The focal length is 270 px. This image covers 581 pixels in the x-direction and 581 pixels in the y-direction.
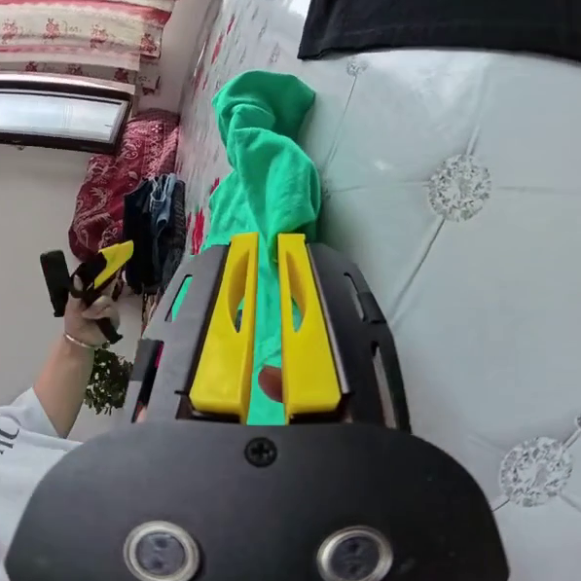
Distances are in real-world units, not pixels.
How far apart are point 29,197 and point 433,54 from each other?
2791mm

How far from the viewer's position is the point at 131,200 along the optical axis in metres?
0.890

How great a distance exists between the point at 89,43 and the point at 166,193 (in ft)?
4.763

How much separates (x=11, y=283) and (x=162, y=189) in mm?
1680

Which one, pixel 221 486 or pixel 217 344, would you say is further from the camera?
pixel 217 344

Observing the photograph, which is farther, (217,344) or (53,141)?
(53,141)

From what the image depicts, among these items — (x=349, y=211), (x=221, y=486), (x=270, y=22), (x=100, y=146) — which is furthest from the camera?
(x=100, y=146)

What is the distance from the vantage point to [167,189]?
99.4 cm

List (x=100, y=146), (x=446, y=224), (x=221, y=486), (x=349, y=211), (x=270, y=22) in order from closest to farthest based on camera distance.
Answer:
(x=221, y=486) → (x=446, y=224) → (x=349, y=211) → (x=270, y=22) → (x=100, y=146)

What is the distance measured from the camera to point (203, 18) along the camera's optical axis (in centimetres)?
113.0

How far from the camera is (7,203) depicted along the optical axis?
4.738ft

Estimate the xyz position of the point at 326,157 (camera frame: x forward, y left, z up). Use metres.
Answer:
(0.239, -0.037, 0.124)

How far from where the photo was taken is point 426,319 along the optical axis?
15.4 centimetres

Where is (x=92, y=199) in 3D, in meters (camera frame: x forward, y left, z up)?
(1.515, 1.373, 0.592)

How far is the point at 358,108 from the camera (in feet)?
0.651

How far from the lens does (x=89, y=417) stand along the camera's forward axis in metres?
1.447

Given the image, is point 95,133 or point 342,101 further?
point 95,133

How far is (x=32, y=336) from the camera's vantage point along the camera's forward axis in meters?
1.432

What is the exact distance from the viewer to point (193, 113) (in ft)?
3.918

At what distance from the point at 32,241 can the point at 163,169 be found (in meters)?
1.293

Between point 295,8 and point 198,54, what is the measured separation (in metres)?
1.591

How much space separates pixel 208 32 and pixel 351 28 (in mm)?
1663

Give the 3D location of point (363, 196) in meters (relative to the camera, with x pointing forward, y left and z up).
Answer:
(0.200, -0.058, 0.070)
